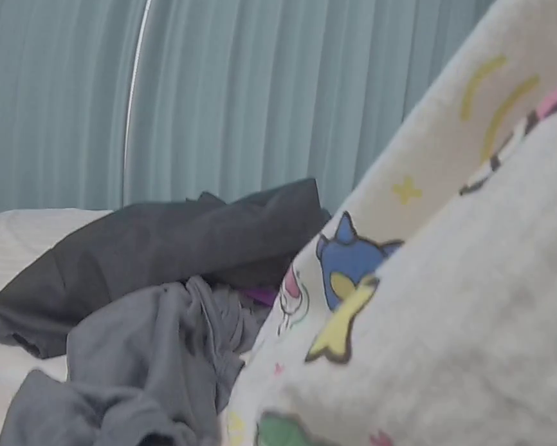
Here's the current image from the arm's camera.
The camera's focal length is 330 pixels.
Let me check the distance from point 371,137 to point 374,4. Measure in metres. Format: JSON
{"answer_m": 0.62}
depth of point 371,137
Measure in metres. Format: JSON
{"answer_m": 1.48}
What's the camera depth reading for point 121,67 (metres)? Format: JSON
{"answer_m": 1.32}
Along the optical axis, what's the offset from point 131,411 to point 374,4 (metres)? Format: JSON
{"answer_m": 1.26}
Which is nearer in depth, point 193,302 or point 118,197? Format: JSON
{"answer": "point 193,302"}
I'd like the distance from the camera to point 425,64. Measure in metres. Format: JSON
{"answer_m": 1.45}
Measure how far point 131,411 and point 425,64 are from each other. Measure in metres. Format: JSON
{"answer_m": 1.74}
